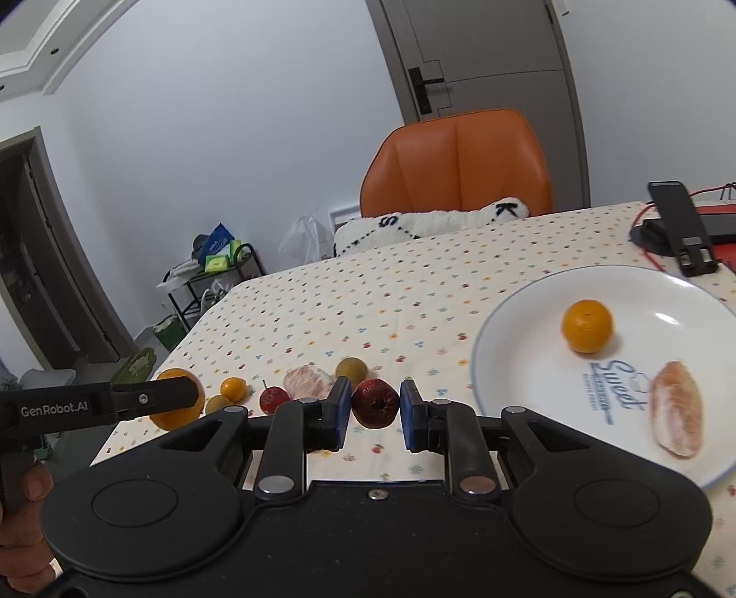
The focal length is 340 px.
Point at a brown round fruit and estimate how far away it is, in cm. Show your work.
Location: (374, 401)
Endpoints: (375, 378), (375, 428)
Span in pixels = 428 - 378 = 50 px
Physical span ≈ 2.0 cm
Depth = focal length * physical span / span in pixels = 340 * 2.0 / 50 = 13.6 cm
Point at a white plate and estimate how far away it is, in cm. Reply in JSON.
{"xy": [665, 318], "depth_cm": 19.5}
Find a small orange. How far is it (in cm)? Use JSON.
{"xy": [586, 320], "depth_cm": 20.3}
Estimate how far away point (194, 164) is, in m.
1.66
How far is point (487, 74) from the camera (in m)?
1.28
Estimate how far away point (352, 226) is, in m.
0.83
